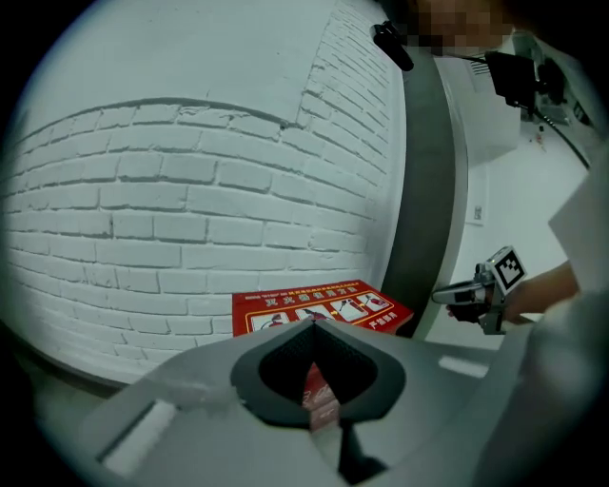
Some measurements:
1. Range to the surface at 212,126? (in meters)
0.220 m.
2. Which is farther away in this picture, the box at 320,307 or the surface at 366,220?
The surface at 366,220.
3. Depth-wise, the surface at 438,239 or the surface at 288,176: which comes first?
The surface at 288,176.
